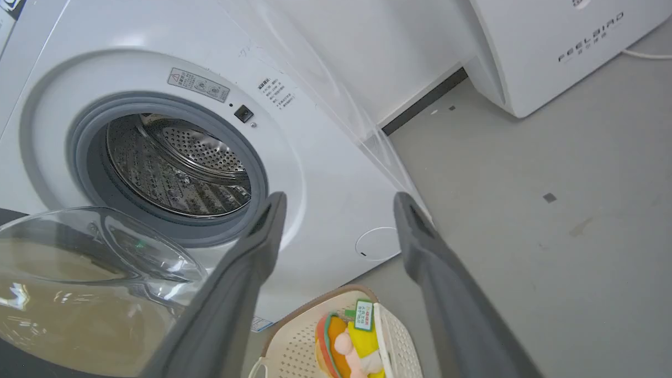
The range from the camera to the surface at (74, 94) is 38.4 cm.
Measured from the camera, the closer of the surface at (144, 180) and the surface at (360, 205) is the surface at (360, 205).
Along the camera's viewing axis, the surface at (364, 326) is 49.4 cm out.
